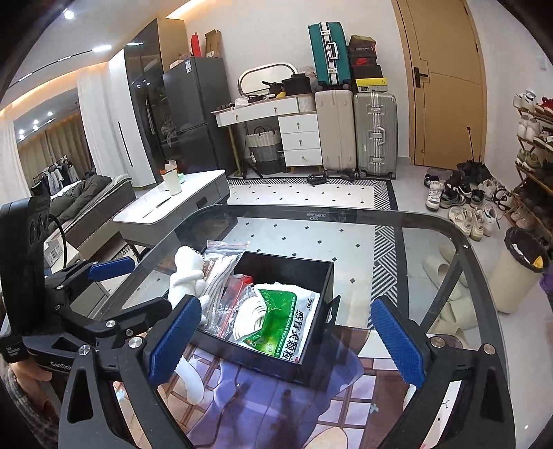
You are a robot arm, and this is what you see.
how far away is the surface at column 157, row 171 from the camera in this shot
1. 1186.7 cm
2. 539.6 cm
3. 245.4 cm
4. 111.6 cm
3
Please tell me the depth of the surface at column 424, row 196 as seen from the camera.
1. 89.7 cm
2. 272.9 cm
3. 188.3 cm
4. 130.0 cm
4
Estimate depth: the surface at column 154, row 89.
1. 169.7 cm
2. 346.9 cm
1
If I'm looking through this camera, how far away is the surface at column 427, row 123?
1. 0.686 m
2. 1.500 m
2
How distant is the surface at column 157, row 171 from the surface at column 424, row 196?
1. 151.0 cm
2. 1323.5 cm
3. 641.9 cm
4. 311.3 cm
4
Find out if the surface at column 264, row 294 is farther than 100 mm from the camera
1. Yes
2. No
1
